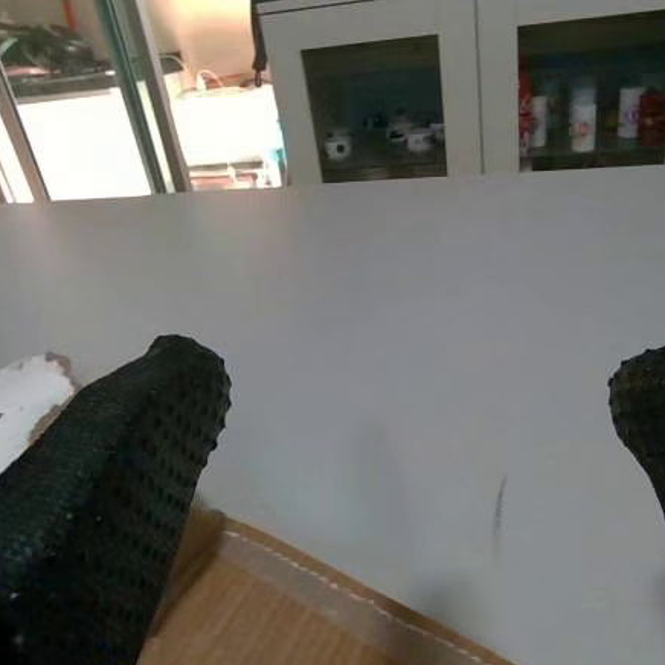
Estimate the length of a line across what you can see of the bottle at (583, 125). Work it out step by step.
True size: about 11.1 cm
Endpoints: (583, 80), (583, 151)
Size in pixels = 151 - 80 = 71 px
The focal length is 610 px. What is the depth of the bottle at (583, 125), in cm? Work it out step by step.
Depth = focal length * true size / size in pixels = 610 * 11.1 / 71 = 95.4 cm
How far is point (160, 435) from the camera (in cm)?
7.8
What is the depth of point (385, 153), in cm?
110.0
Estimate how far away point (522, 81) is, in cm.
96.0
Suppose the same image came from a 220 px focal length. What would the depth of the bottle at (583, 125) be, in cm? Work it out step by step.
Depth = focal length * true size / size in pixels = 220 * 11.1 / 71 = 34.4 cm
